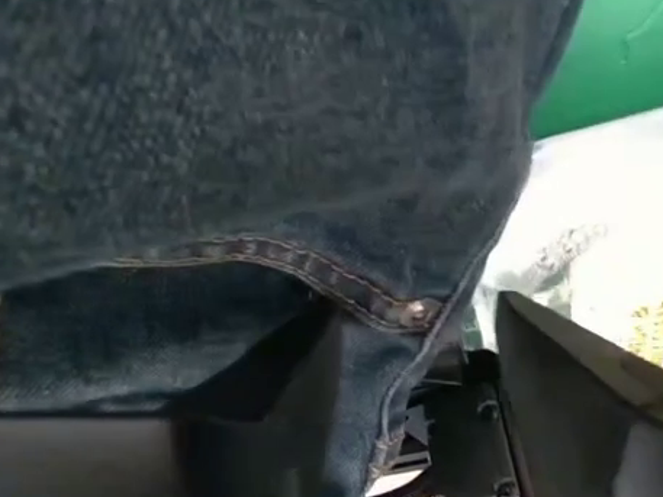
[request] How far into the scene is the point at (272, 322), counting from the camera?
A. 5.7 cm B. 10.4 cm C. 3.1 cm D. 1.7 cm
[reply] B
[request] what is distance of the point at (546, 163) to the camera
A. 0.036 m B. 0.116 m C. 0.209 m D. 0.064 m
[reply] B
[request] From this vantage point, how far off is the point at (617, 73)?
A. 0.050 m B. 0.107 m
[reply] B
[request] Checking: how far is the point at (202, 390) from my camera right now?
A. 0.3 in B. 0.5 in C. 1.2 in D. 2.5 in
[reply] D
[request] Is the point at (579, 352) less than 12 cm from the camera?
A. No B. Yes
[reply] B
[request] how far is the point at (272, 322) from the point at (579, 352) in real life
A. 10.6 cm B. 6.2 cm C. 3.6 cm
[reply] B
